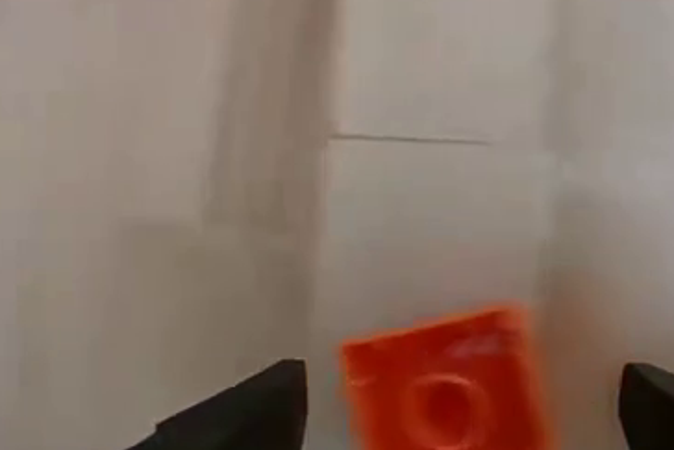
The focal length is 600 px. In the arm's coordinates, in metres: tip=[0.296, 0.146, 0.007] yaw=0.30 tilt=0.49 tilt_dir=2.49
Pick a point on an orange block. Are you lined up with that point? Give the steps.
Orange block: pixel (445, 412)
Going straight down, the gripper lands at: (475, 379)
Gap right in the picture ≈ -0.004 m
Gap up in the picture ≈ -0.005 m
Picture right, in the arm's axes = (cos(yaw), sin(yaw)) = (cos(0.30), sin(0.30)) = (0.955, 0.296)
Picture up, in the arm's axes = (-sin(yaw), cos(yaw)) = (-0.296, 0.955)
Move = gap right × picture right + gap up × picture up = -0.004 × (0.955, 0.296) + (-0.005) × (-0.296, 0.955) = (-0.002, -0.006) m
New position = tip + move = (0.296, 0.146) + (-0.002, -0.006) = (0.294, 0.140) m
Length of the move = √((-0.002)² + (-0.006)²) = 0.006 m
Lined up (within 0.02 m)? 0.006 < 0.02, so yes
